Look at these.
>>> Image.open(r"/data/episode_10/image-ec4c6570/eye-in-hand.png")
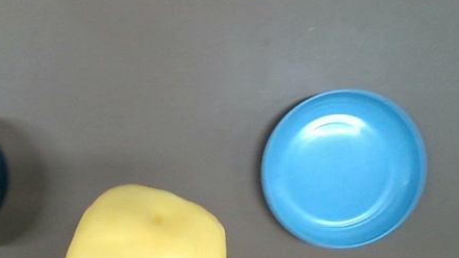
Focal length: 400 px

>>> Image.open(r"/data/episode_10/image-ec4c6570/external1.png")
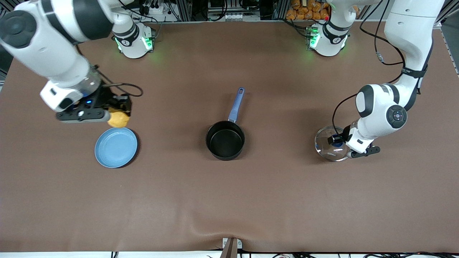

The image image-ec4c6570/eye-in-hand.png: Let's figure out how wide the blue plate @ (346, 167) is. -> 0.203 metres.
